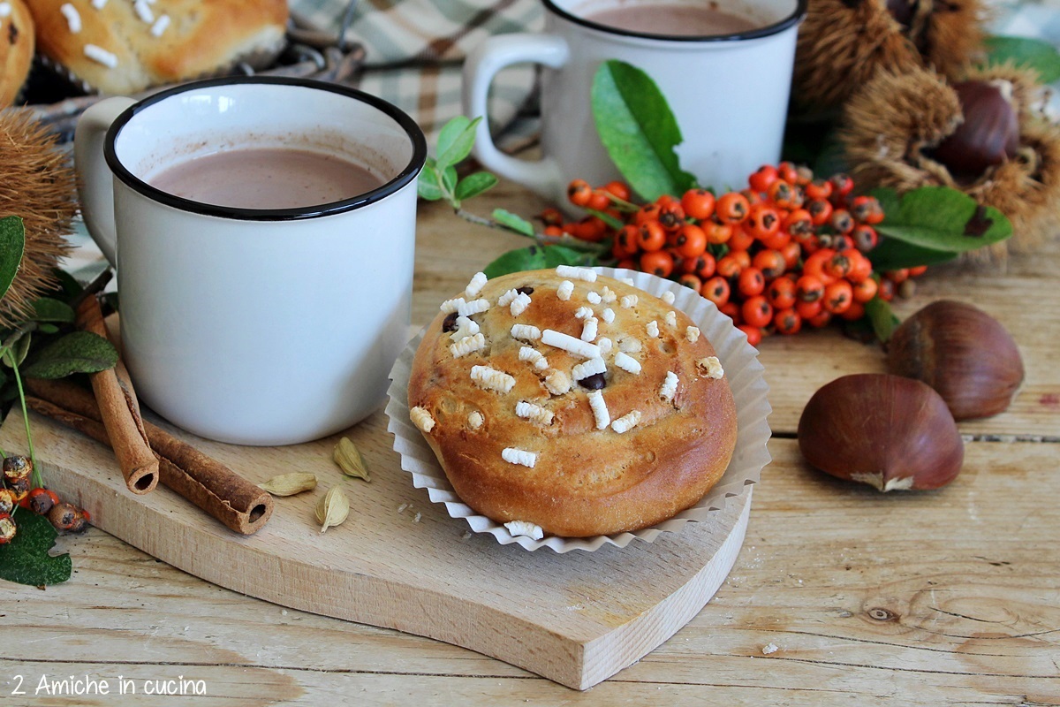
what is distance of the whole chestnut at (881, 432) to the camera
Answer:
The distance from the camera to the whole chestnut at (881, 432) is 42.6 centimeters.
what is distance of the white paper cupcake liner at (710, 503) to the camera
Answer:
The distance from the camera to the white paper cupcake liner at (710, 503) is 39.2 centimeters.
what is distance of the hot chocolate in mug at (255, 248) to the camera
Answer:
The distance from the camera to the hot chocolate in mug at (255, 248) is 38.1 centimeters.
